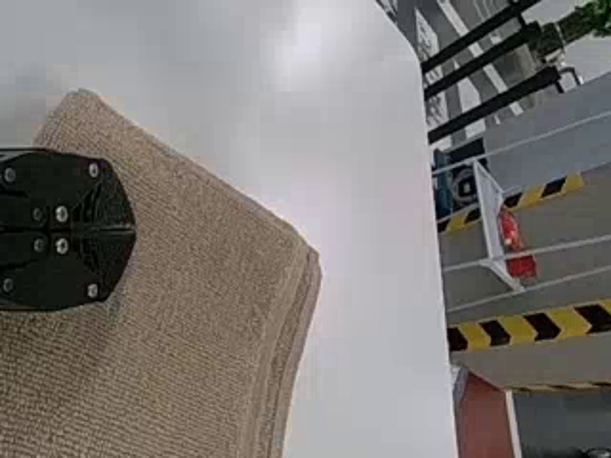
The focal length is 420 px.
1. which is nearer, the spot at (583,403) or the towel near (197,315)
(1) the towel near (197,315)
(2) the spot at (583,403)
1
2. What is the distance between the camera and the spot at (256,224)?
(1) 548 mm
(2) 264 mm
2
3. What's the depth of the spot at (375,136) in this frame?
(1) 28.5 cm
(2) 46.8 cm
2
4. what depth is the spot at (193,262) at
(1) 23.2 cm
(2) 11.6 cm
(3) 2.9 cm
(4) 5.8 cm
1
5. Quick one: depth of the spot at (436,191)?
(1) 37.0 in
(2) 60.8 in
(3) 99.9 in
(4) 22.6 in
3
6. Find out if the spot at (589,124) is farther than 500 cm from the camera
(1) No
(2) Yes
1
